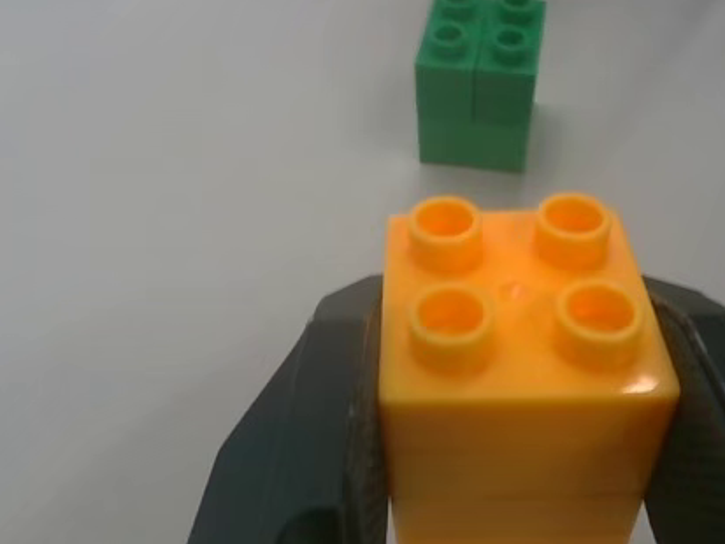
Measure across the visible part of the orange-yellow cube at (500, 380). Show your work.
Real size ≈ 3.1 cm
Edge pixels: (379, 382), (674, 378)
Apparent size = √((674 − 379)² + (382 − 378)²) = 295 px
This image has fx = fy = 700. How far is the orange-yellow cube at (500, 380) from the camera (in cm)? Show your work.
Depth = focal length × real size ÷ apparent size = 700 × 3.1 ÷ 295 = 7.4 cm
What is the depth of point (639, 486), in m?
0.081
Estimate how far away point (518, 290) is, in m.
0.082
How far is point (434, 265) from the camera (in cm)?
8.4
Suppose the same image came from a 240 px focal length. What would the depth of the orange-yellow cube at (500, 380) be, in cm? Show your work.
Depth = focal length × real size ÷ apparent size = 240 × 3.1 ÷ 295 = 2.5 cm
